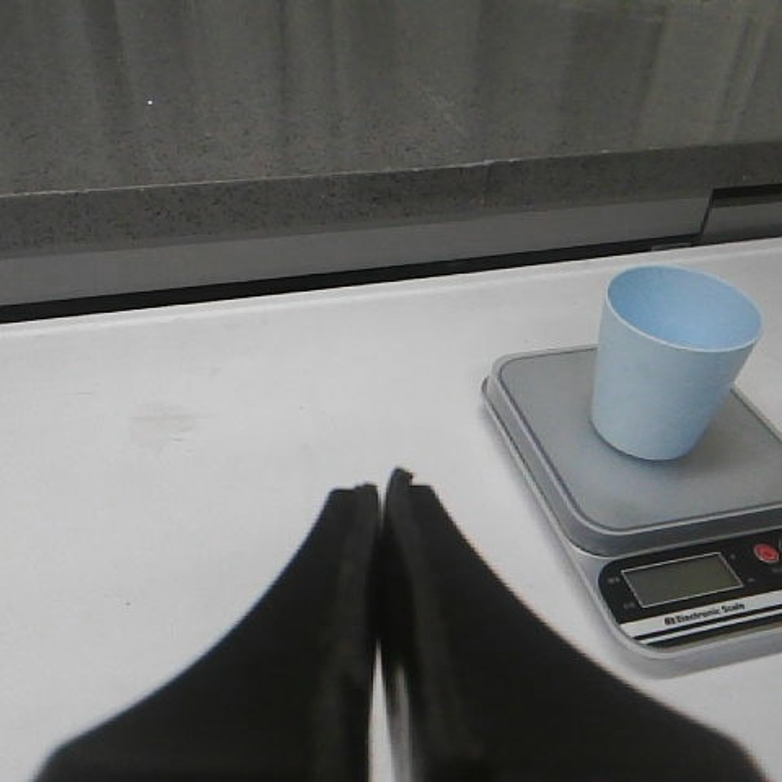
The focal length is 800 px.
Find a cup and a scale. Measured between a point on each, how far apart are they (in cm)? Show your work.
Cup: pixel (662, 390), depth ≈ 38.5 cm
Scale: pixel (706, 549), depth ≈ 39.9 cm
Offset in the image plane ≈ 8.3 cm
Depth offset = 39.9 - 38.5 = 1.4 cm
Total distance = √(offset in the image plane² + depth offset²) = √(8.3² + 1.4²) = 8.4 cm
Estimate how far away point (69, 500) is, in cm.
42.8
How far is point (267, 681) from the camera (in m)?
0.065
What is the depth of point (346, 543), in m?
0.093
